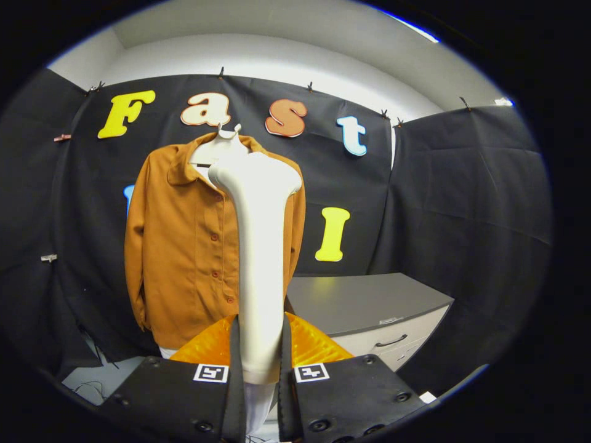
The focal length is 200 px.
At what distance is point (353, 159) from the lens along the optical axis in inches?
39.99

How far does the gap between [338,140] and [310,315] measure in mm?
948

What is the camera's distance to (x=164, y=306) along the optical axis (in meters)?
0.369

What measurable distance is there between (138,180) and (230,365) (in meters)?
0.502

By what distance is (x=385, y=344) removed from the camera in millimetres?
370

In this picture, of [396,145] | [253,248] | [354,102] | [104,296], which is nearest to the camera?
[253,248]

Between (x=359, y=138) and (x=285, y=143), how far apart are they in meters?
0.439

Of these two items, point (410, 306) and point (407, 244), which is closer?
point (410, 306)

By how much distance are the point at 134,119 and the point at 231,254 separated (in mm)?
899

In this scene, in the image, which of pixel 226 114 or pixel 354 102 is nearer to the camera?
pixel 226 114

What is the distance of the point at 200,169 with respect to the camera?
0.419m

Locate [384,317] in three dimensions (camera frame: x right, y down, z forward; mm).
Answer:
(223, 253, 396)

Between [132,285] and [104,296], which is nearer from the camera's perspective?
[132,285]

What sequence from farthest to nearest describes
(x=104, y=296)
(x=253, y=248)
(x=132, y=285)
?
(x=104, y=296)
(x=132, y=285)
(x=253, y=248)

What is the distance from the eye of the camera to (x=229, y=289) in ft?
1.403

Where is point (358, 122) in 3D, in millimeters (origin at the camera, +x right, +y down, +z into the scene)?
(395, -665, 1013)

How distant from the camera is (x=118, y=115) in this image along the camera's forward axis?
0.554 metres

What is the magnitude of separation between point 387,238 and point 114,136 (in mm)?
1569

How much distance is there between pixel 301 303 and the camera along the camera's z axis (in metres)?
0.448

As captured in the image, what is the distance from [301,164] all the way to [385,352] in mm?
919

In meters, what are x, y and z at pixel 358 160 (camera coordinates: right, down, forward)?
(0.355, -0.382, 1.026)

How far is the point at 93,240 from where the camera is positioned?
564 mm

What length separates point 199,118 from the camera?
72.9cm
